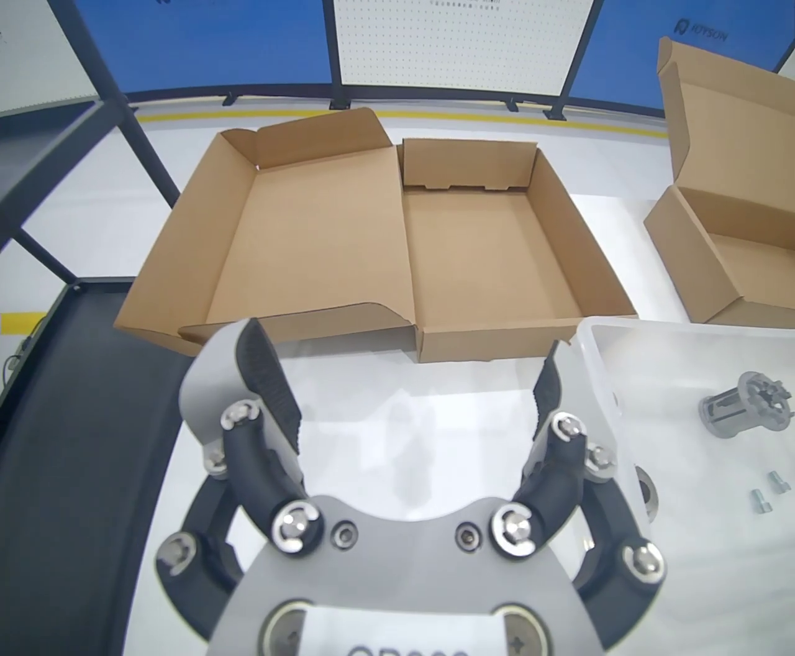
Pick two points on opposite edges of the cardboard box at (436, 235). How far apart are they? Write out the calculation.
Physical span: about 45.9 cm
Edges: (164, 227), (594, 241)
Span in the image = sqrt((594 - 164)^2 + (241 - 227)^2) = 430 px
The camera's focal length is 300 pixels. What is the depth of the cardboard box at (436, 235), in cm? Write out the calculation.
Distance from the camera = focal length * physical span / span in the image = 300 * 45.9 / 430 = 32.0 cm
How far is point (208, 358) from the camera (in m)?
0.09
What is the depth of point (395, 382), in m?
0.30
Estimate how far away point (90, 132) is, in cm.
29.1
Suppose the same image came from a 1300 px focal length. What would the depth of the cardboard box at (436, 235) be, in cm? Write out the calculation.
Distance from the camera = focal length * physical span / span in the image = 1300 * 45.9 / 430 = 138.8 cm
